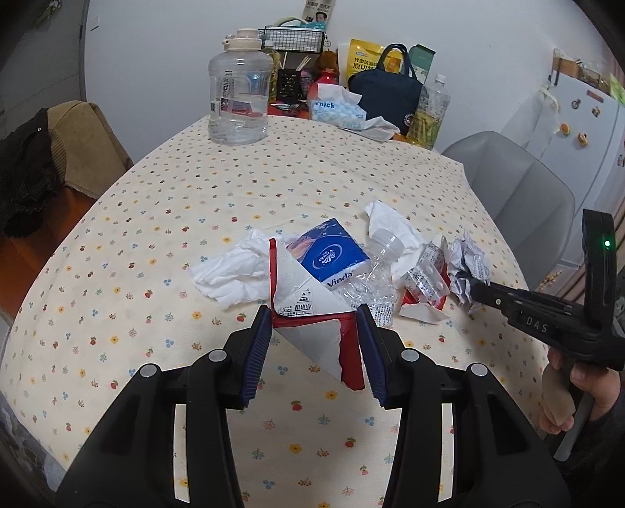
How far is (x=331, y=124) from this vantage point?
53.5 centimetres

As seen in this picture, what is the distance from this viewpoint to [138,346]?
5.52 inches

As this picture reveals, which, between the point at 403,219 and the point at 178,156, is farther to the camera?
the point at 178,156

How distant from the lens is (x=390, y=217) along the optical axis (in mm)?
259

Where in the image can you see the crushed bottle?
[371, 278]

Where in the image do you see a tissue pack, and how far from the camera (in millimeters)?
(332, 258), 173 millimeters

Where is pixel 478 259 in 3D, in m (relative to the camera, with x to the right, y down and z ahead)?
(0.172, 0.009, 0.206)

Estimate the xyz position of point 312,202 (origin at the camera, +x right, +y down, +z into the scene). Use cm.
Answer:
(0.1, -6.0, 29.8)

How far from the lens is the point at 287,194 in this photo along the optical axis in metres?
0.303

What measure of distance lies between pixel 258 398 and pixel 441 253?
20.3cm

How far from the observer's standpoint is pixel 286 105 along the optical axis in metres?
0.671

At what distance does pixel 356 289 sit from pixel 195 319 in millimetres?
130

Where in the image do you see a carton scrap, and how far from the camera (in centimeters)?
[309, 313], 12.0 centimeters

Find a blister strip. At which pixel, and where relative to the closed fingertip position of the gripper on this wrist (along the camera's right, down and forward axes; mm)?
[426, 279], offset (98, -10, 58)

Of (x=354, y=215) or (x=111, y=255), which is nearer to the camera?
(x=111, y=255)

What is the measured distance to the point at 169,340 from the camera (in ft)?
0.498

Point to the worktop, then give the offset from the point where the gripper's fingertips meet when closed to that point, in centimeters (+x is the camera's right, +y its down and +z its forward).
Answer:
(164, 203), offset (-18.6, -9.4, 12.7)

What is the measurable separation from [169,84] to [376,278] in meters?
1.266

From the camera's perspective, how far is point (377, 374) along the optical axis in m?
0.074

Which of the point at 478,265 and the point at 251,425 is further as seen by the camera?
the point at 478,265

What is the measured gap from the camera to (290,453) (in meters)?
0.113

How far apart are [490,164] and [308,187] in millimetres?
612
